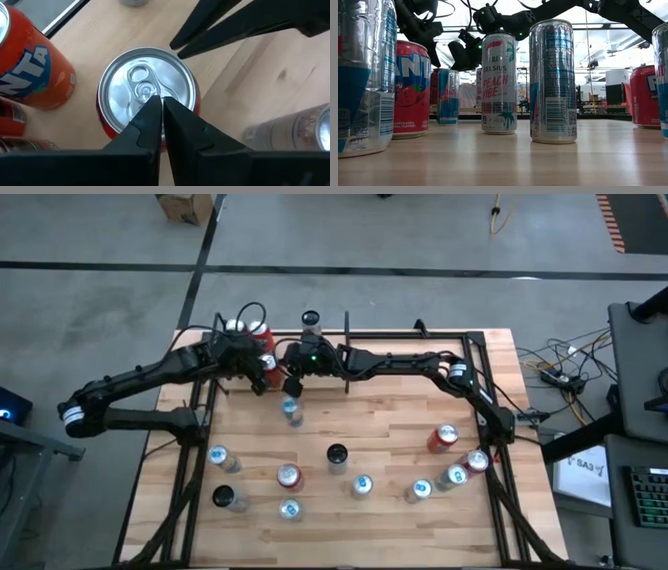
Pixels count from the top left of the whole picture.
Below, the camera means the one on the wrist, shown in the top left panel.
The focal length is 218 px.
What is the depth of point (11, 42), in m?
0.145
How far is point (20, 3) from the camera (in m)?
1.431
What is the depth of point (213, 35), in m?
0.116
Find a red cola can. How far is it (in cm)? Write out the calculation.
Location: (147, 89)
Edge pixels: (96, 102), (190, 73)
Size in the image = √((190 - 96)² + (102 - 73)²) = 98 px
Real size ≈ 5.5 cm
Distance from the camera = focal length · real size / size in the image = 218 · 5.5 / 98 = 12.2 cm
